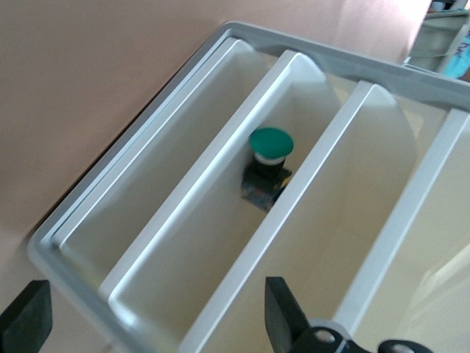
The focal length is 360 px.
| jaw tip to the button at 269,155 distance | 7 in. |
